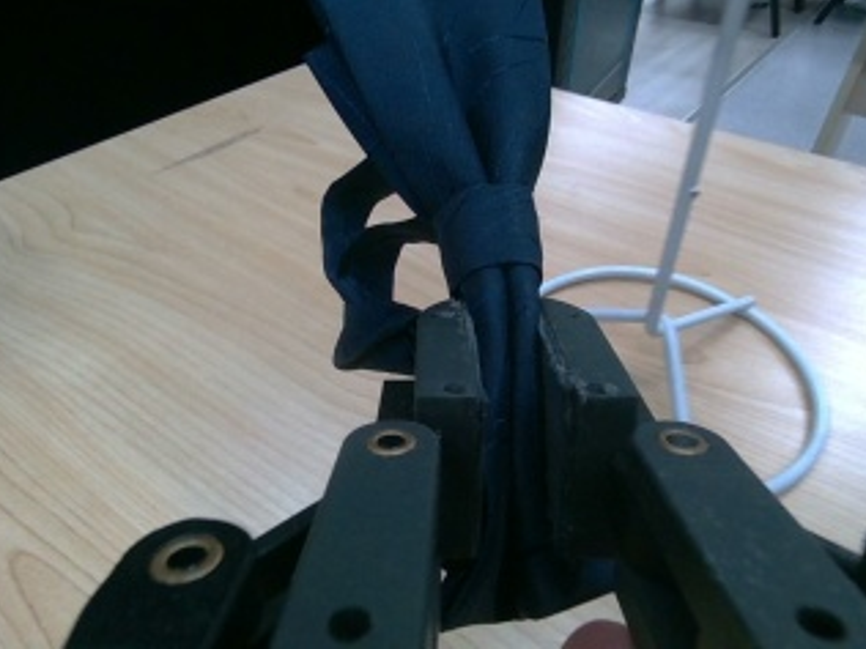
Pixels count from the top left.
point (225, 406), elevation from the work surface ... 0 millimetres
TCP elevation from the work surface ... 107 millimetres
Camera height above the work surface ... 187 millimetres
